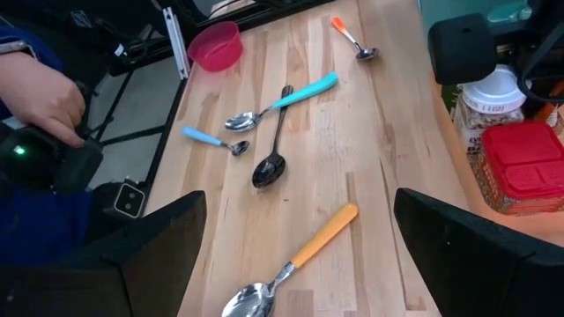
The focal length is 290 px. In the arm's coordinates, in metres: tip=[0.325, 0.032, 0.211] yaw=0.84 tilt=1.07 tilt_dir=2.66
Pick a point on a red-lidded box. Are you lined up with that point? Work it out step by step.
Red-lidded box: pixel (520, 164)
Where the gripper would land, going straight down: (386, 306)
Gap right in the image ≈ 0.126 m
Gap up in the image ≈ 0.075 m
Image right, in the arm's axes = (cos(yaw), sin(yaw)) = (cos(0.84), sin(0.84)) = (0.667, 0.745)
Image up, in the arm's axes = (-sin(yaw), cos(yaw)) = (-0.745, 0.667)
Move = gap right · image right + gap up · image up = 0.126 · (0.667, 0.745) + 0.075 · (-0.745, 0.667) = (0.028, 0.144) m
New position = tip + move = (0.325, 0.032) + (0.028, 0.144) = (0.353, 0.176) m
Length of the move = √(0.028² + 0.144²) = 0.147 m
Lined up (within 0.02 m)? 0.147 ≥ 0.02, so no
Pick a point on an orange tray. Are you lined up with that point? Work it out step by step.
Orange tray: pixel (541, 224)
Where the gripper would land, going straight down: (386, 306)
Gap right in the image ≈ 0.148 m
Gap up in the image ≈ 0.056 m
Image right, in the arm's axes = (cos(yaw), sin(yaw)) = (cos(0.84), sin(0.84)) = (0.667, 0.745)
Image up, in the arm's axes = (-sin(yaw), cos(yaw)) = (-0.745, 0.667)
Move = gap right · image right + gap up · image up = 0.148 · (0.667, 0.745) + 0.056 · (-0.745, 0.667) = (0.057, 0.148) m
New position = tip + move = (0.325, 0.032) + (0.057, 0.148) = (0.382, 0.180) m
Length of the move = √(0.057² + 0.148²) = 0.159 m
Lined up (within 0.02 m)? 0.159 ≥ 0.02, so no
